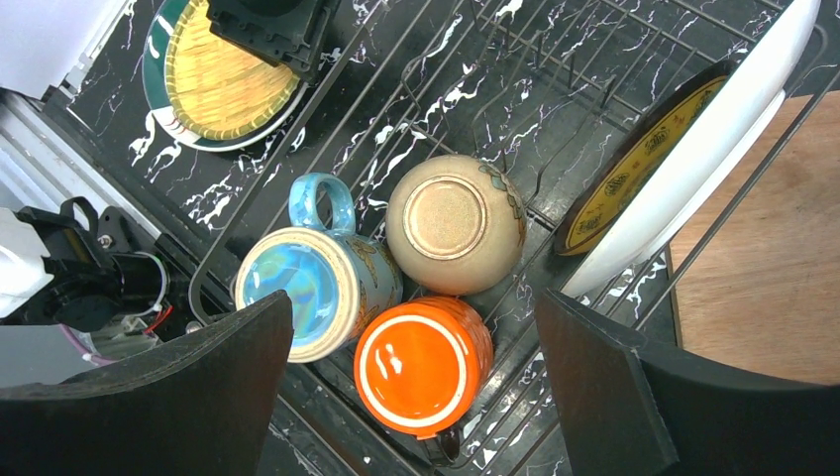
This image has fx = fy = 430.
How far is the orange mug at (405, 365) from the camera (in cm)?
27.3
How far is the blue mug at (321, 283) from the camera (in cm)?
26.6
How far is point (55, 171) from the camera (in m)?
0.500
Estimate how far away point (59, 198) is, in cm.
49.4
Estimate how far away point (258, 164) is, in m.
0.434
